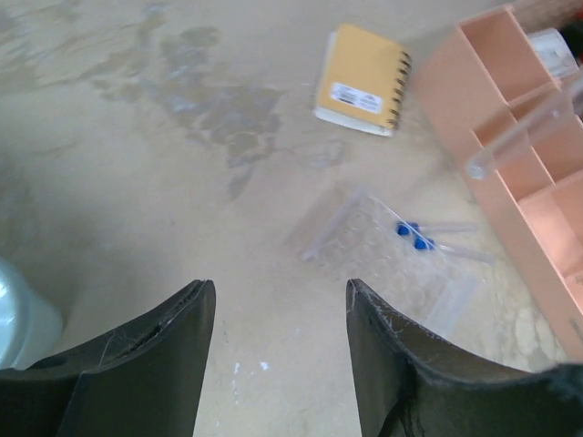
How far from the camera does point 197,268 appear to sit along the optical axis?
1.047ft

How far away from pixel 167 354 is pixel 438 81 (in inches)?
14.33

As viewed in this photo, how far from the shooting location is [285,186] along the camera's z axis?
13.89 inches

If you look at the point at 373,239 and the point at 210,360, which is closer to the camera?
the point at 210,360

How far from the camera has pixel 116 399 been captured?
68 millimetres

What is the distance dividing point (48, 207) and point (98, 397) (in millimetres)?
294

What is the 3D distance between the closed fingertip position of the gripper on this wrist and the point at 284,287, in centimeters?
18.5

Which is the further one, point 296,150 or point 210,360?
point 296,150

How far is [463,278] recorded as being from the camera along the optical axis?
368 millimetres

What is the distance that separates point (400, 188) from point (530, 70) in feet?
0.512

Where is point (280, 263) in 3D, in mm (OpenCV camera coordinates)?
(-10, 38, 334)

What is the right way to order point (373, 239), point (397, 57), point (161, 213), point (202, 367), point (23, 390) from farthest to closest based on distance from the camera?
point (397, 57)
point (373, 239)
point (161, 213)
point (202, 367)
point (23, 390)

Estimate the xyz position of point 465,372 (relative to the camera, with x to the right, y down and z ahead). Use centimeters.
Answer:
(2.9, 2.6, 6.4)

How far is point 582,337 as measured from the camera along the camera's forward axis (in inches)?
13.63

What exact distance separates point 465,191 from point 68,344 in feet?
1.233

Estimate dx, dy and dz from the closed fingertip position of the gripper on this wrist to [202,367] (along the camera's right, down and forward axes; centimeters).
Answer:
(-2.5, 2.2, -2.0)

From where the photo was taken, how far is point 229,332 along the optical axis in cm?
31.2

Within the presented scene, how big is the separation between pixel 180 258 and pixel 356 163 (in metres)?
0.182

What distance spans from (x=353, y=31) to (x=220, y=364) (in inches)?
13.52

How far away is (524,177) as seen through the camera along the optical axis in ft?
1.200

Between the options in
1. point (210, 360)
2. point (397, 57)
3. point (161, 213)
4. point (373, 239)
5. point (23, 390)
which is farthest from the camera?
point (397, 57)

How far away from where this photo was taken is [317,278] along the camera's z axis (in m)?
0.338

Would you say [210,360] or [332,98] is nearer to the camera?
[210,360]

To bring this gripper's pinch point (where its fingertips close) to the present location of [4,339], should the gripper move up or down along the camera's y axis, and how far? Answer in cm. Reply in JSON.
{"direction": "down", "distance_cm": 2.1}

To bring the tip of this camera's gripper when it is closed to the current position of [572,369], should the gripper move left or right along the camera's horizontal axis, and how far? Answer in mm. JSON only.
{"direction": "right", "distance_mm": 29}

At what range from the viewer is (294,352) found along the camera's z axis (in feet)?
1.045

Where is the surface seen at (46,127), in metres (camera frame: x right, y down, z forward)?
(-0.200, -0.074, 0.322)
